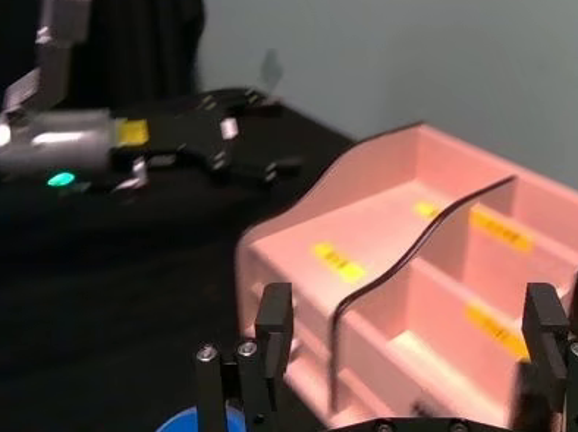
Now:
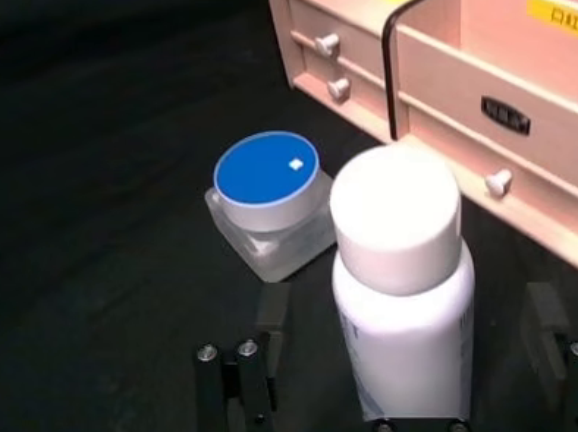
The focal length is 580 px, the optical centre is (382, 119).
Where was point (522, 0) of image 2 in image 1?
[461, 305]
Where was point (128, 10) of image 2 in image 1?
[107, 222]
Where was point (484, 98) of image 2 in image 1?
[416, 401]
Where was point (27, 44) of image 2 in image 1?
[1, 245]
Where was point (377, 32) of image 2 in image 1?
[328, 313]
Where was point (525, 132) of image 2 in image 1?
out of view
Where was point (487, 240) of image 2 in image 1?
out of view
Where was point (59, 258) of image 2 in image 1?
out of view
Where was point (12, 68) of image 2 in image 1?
out of view
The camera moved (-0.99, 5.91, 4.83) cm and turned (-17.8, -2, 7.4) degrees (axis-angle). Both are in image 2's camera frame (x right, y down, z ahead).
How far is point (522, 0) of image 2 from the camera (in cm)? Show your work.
Match in image 1: (461, 305)
Lens distortion: small
Corrected for the turn = (461, 305) rotated by (17.8, 2, -7.4) degrees = (489, 107)
Parallax in y = 107 - 0 = 107 px
Pixels from centre = 107 - 119 = -12 px
Depth = (focal length * move down - pixels from centre * move ahead) / parallax = (580 * 5.91 - (-12) * 4.83) / 107 = (3427.8 - (-57.96)) / 107 = 3485.76 / 107 = 32.6 cm
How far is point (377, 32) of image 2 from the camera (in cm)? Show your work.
Match in image 1: (328, 313)
Lens distortion: small
Corrected for the turn = (328, 313) rotated by (17.8, 2, -7.4) degrees = (364, 130)
Parallax in y = 130 - 32 = 98 px
Pixels from centre = 130 - 119 = 11 px
Depth = (focal length * move down - pixels from centre * move ahead) / parallax = (580 * 5.91 - 11 * 4.83) / 98 = (3427.8 - 53.13) / 98 = 3374.67 / 98 = 34.4 cm
